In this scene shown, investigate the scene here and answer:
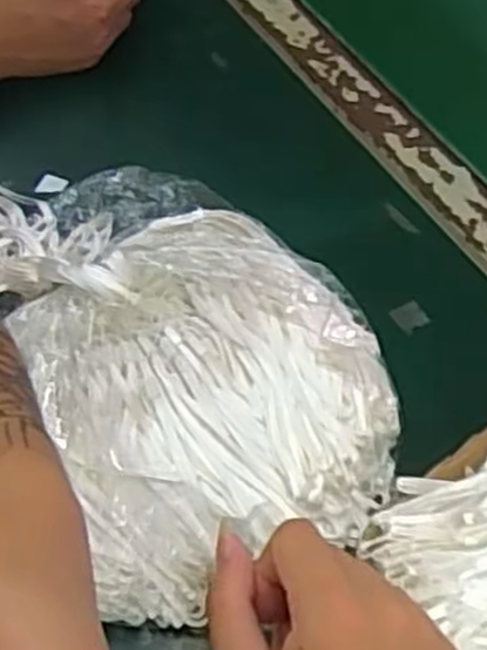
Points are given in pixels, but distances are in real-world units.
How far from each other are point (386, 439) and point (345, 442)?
23 millimetres

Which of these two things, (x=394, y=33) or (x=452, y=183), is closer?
(x=452, y=183)

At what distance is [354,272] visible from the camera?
0.539m

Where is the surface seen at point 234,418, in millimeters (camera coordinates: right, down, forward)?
(-5, 49, 470)

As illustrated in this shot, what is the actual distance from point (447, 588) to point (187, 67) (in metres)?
0.411

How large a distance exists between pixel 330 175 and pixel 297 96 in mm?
82

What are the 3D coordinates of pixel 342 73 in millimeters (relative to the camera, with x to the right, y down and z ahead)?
(72, -183, 632)

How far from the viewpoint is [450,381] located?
51.9 centimetres

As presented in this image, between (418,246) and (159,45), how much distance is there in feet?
0.822

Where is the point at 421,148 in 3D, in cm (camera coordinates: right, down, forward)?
(12.2, -12.1, 59.7)

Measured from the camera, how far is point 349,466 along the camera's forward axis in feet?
1.488

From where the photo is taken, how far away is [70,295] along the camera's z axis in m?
0.461

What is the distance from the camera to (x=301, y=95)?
0.627m

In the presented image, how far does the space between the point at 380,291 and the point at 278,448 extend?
0.131 meters

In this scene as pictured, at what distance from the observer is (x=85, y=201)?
21.07 inches

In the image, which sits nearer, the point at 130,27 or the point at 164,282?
the point at 164,282

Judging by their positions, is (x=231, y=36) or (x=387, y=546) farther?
(x=231, y=36)

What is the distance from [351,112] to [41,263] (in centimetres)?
25.7

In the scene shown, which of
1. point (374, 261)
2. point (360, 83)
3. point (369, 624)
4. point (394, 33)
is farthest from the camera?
point (394, 33)

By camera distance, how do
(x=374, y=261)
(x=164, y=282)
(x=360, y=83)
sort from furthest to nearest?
(x=360, y=83)
(x=374, y=261)
(x=164, y=282)

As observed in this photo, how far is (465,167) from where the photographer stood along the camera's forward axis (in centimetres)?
59.5

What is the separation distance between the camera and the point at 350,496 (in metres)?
0.455

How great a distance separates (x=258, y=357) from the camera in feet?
1.576
